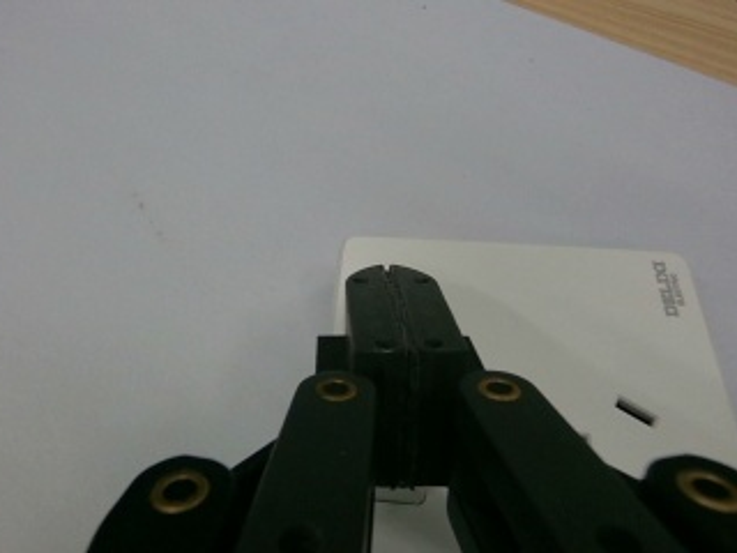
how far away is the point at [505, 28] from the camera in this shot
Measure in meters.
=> 0.215 m or so.
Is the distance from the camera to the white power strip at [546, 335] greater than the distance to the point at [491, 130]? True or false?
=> False.
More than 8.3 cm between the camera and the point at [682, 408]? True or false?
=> True.
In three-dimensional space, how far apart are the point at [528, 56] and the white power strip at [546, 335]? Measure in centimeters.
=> About 13.8 cm.
